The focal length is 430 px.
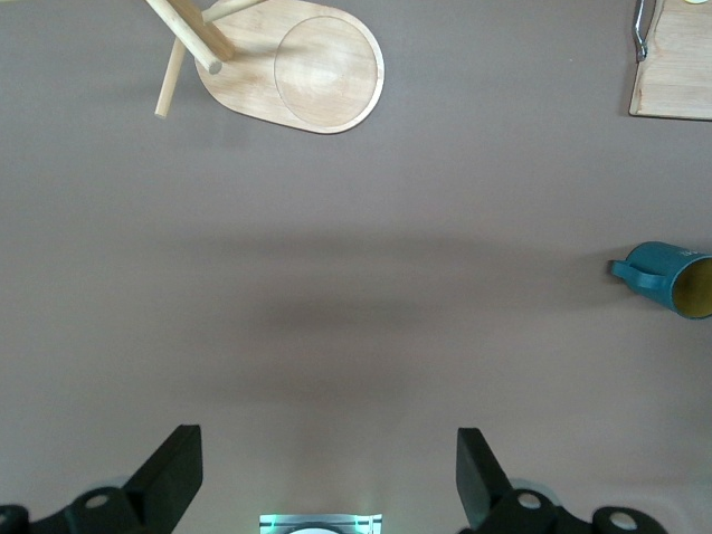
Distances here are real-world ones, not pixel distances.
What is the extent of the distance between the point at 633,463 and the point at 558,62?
2.033ft

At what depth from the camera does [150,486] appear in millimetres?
114

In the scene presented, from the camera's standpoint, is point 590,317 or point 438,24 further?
point 590,317

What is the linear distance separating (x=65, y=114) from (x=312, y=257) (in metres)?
0.338

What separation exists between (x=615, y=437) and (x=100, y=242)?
80.2 centimetres

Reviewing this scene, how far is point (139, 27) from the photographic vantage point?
0.493 m

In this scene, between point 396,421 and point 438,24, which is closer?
point 438,24

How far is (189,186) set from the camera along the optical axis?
1.776ft

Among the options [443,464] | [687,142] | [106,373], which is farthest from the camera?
[443,464]

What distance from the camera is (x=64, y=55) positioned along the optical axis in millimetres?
498

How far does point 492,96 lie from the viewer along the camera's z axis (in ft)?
1.728

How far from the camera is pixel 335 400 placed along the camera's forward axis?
63.1 cm

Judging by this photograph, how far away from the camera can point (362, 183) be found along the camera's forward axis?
54.9cm

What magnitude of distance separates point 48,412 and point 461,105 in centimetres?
70.6

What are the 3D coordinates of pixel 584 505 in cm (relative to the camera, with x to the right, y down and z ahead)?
(37.7, 39.4, 70.2)

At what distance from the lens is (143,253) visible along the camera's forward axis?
1.842 ft

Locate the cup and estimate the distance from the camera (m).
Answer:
[668,279], 0.505 m

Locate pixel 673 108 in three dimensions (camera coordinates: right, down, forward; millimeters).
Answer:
(388, -193, 524)
